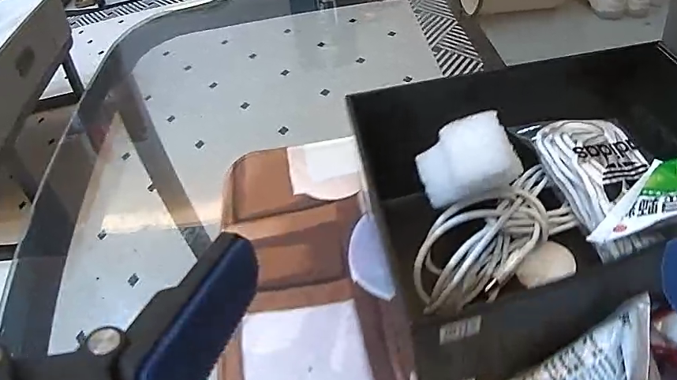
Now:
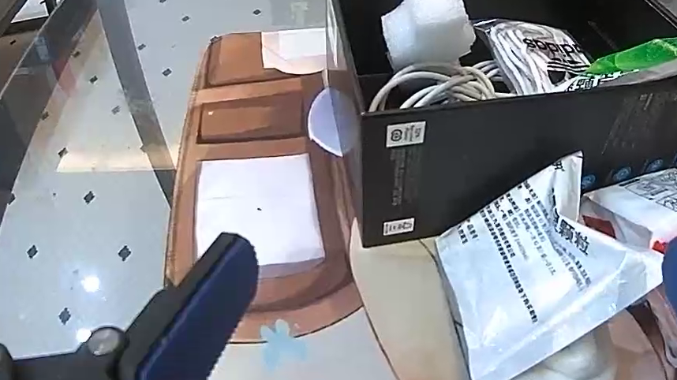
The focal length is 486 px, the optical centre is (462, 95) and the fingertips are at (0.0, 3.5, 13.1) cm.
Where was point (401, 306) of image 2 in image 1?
out of view
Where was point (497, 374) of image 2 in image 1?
out of view
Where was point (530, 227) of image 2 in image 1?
out of view
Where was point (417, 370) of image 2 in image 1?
out of view
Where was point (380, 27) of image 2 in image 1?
[415, 167]
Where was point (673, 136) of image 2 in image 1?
out of view
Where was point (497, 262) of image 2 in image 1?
out of view
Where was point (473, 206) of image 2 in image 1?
[535, 355]
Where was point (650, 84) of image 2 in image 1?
out of view
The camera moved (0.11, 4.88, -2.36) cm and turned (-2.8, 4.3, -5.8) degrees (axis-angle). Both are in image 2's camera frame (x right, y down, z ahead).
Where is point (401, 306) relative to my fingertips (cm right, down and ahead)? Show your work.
Same point in image 1: out of view, so can't triangulate
Estimated depth: about 17.4 cm
Right of the camera: about -2.4 cm
Down from the camera: about 8.1 cm
Offset = (right, down, depth) - fingertips = (-2.4, 8.1, 17.4) - (0.0, 3.5, 13.1) = (-2.4, 4.6, 4.3) cm
Between the fingers? no
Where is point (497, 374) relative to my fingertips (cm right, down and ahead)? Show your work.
Same point in image 1: out of view, so can't triangulate
Estimated depth: about 13.1 cm
Right of the camera: about 1.1 cm
Down from the camera: about 8.5 cm
Offset = (right, down, depth) - fingertips = (1.1, 8.5, 13.1) - (0.0, 3.5, 13.1) = (1.1, 5.0, 0.0) cm
Between the fingers? no
